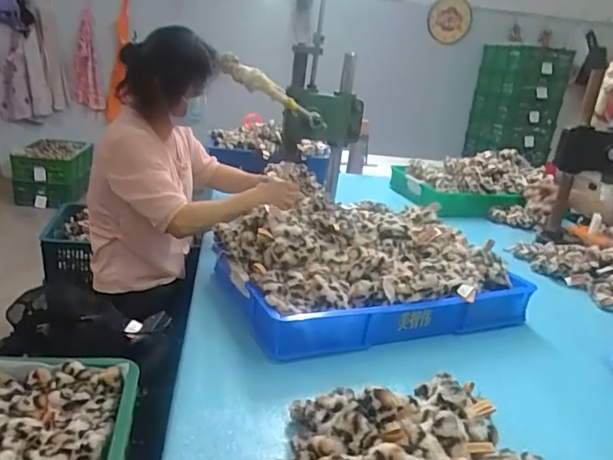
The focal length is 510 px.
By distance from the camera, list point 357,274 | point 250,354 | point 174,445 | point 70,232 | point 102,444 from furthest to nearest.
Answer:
1. point 70,232
2. point 357,274
3. point 250,354
4. point 102,444
5. point 174,445

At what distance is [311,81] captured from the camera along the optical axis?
1.38 m

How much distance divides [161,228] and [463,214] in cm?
101.4

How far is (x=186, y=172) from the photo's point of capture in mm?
1371

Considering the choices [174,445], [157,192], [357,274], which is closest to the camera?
[174,445]

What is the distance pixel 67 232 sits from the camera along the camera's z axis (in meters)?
2.04

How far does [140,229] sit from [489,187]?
1.17m

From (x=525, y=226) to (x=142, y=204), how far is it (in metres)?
1.22

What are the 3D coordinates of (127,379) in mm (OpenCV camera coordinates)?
(-291, 243, 807)

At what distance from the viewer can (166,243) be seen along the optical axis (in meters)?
1.29

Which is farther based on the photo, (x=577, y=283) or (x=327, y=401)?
(x=577, y=283)

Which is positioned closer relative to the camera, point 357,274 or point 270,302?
point 270,302

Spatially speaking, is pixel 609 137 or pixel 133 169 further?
pixel 609 137

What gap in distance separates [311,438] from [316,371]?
0.691 feet

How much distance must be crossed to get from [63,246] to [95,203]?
24.66 inches

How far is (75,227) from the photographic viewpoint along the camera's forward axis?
6.666 ft

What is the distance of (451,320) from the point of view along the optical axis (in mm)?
933

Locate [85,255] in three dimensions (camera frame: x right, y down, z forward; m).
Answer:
(-0.804, 0.092, 1.799)

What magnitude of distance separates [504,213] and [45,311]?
1408 mm

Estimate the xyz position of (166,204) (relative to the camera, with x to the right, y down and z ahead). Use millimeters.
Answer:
(-333, -62, 1194)

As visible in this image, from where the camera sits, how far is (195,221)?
1193 millimetres

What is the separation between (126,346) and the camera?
0.89 metres

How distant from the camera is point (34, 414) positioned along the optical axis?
0.74m
